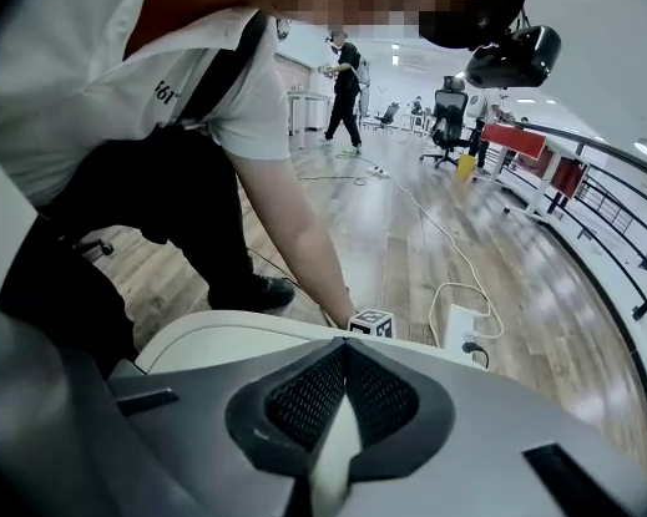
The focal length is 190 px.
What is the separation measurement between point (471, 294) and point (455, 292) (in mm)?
77

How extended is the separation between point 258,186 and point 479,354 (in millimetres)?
732

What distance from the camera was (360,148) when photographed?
8.291 feet

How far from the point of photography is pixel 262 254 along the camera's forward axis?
0.785 meters

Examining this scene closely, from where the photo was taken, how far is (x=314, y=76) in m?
2.979

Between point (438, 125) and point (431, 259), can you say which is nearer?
point (431, 259)

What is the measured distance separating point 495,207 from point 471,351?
64.67 inches

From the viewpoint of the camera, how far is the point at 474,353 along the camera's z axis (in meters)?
0.446

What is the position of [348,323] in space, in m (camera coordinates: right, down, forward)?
(0.049, 0.132, 0.370)

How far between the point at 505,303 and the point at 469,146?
2.436m

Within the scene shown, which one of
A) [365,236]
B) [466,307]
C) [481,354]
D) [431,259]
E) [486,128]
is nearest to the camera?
[481,354]

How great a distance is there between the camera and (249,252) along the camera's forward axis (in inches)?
31.28

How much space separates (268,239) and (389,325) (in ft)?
2.217

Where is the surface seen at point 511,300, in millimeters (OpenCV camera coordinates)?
(809, 201, 580)

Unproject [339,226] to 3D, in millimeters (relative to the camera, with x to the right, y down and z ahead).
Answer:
(83, -168, 958)

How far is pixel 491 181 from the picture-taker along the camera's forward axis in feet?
5.914

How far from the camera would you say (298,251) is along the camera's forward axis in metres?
0.324

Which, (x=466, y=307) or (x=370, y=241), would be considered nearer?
(x=466, y=307)

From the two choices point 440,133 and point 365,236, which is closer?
point 365,236

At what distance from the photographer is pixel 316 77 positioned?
2.986 metres

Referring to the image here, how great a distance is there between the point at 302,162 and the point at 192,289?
5.424 feet

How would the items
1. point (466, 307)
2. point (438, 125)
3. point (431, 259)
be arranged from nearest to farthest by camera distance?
point (466, 307)
point (431, 259)
point (438, 125)

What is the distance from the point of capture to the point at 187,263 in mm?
726
